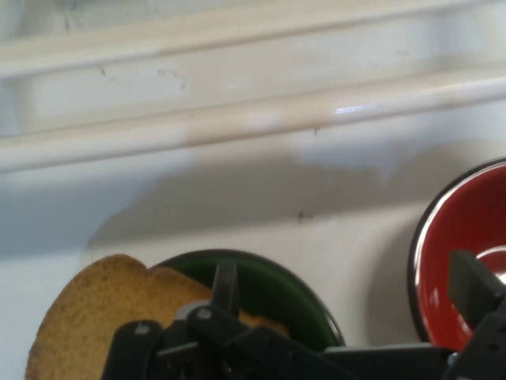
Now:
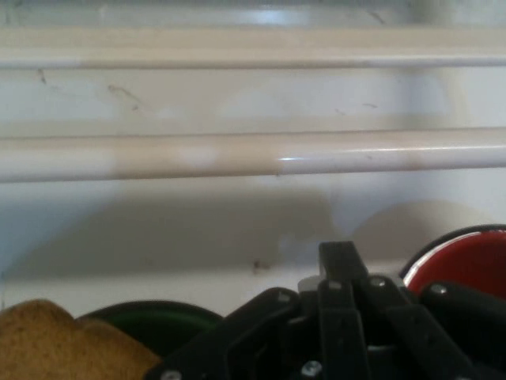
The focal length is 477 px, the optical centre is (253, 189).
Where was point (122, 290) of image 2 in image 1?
[188, 245]
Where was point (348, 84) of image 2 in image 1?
[379, 34]
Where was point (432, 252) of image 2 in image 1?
[457, 186]
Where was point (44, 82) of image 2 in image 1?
[104, 75]
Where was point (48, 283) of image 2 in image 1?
[128, 245]
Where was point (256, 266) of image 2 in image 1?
[300, 216]
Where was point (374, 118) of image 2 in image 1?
[407, 64]
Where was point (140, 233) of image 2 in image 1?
[198, 197]
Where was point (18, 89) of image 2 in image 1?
[84, 84]
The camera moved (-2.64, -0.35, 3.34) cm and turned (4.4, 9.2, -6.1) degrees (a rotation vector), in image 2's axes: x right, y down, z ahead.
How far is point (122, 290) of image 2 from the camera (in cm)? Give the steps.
Same point in image 1: (188, 245)
Lens distortion: small
Corrected for the turn = (188, 245) rotated by (-4.4, -9.2, 6.1) degrees = (98, 274)
Shift in x = 98 - 122 = -24 px
Pixels from centre = 98 - 253 = -155 px
Depth = (focal length · move right - pixels from centre · move ahead) / shift = (477 · (-2.64) - (-155) · 3.34) / (-24) = (-1259.28 - (-517.7)) / (-24) = -741.58 / (-24) = 30.9 cm
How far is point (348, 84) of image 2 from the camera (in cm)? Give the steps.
Same point in image 1: (379, 34)
Lens distortion: small
Corrected for the turn = (379, 34) rotated by (-4.4, -9.2, 6.1) degrees = (311, 87)
Shift in x = 311 - 348 = -37 px
Pixels from centre = 311 - 253 = 58 px
Depth = (focal length · move right - pixels from centre · move ahead) / shift = (477 · (-2.64) - 58 · 3.34) / (-37) = (-1259.28 - 193.72) / (-37) = -1453 / (-37) = 39.3 cm
